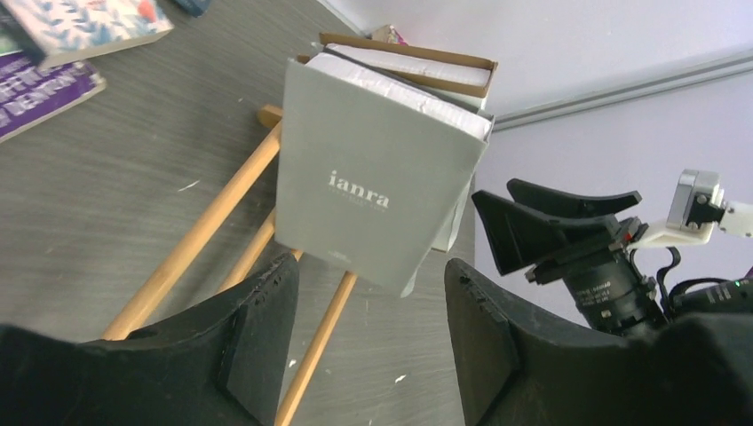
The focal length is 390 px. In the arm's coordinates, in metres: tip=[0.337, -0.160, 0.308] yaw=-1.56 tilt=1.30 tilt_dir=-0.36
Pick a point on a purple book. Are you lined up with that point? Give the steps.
Purple book: pixel (40, 92)
Spot straight below the gripper: (171, 280)
Error right in the picture ≈ -0.070 m
Error up in the picture ≈ 0.139 m
Picture right, in the arm's axes = (cos(yaw), sin(yaw)) = (cos(-1.56), sin(-1.56)) = (0.011, -1.000)
Picture up, in the arm's axes = (-sin(yaw), cos(yaw)) = (1.000, 0.011)
Move = error right × picture right + error up × picture up = -0.070 × (0.011, -1.000) + 0.139 × (1.000, 0.011) = (0.138, 0.072) m
Goal = tip + move = (0.337, -0.160) + (0.138, 0.072) = (0.475, -0.088) m
Length of the move = √(0.138² + 0.072²) = 0.156 m
Lined up (within 0.02 m)? 0.156 ≥ 0.02, so no
